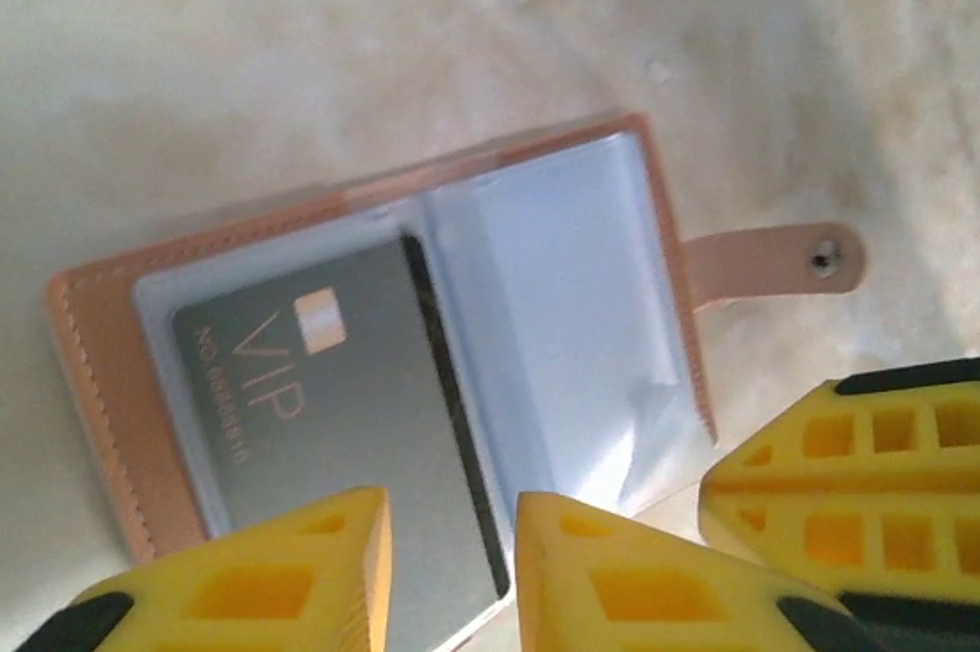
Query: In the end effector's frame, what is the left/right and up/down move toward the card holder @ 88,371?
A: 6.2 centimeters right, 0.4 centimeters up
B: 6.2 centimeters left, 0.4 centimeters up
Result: B
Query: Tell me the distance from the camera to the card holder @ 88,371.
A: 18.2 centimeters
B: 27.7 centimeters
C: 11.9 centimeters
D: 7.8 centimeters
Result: C
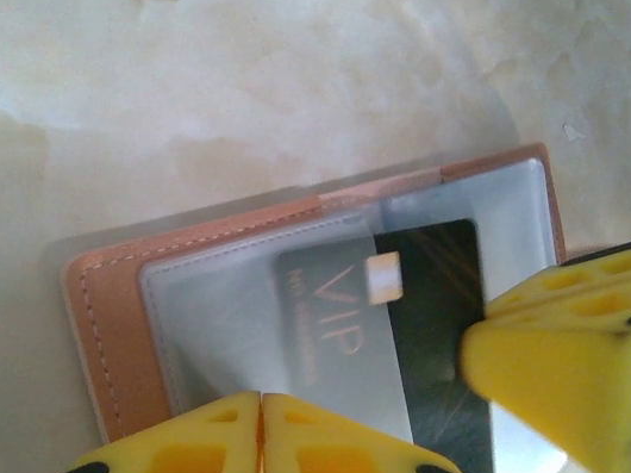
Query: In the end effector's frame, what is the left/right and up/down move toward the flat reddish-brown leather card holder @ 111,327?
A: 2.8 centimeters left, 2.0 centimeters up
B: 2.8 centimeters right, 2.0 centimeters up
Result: A
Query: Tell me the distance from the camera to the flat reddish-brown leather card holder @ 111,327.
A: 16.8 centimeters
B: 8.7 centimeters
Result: B
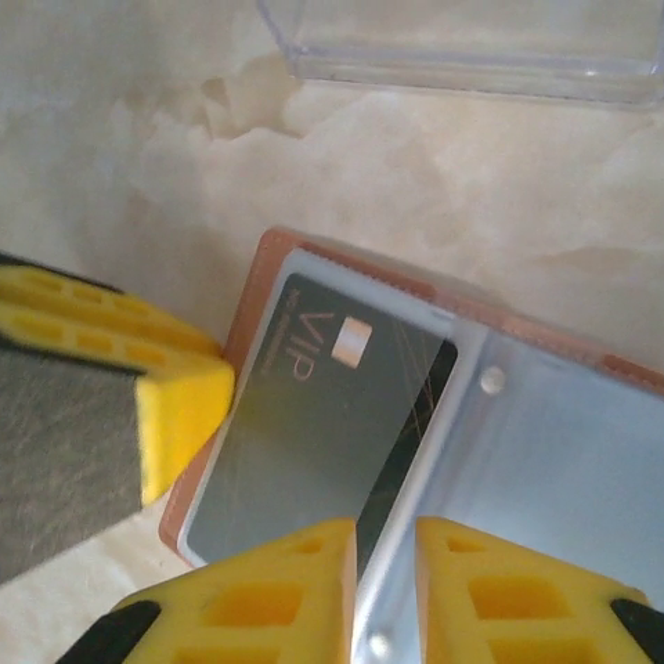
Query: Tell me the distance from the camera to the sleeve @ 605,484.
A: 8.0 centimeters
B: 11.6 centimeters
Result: B
